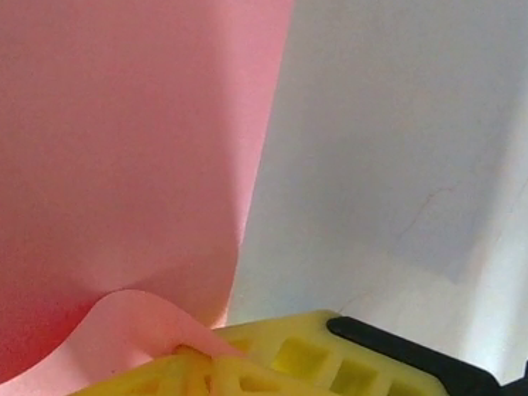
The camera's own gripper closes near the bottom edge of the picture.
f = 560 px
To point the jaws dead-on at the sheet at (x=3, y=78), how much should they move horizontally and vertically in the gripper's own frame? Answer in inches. Left 1.2 in, up 1.9 in.
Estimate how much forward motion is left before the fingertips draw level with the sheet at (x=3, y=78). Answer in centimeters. ~1.8 cm.
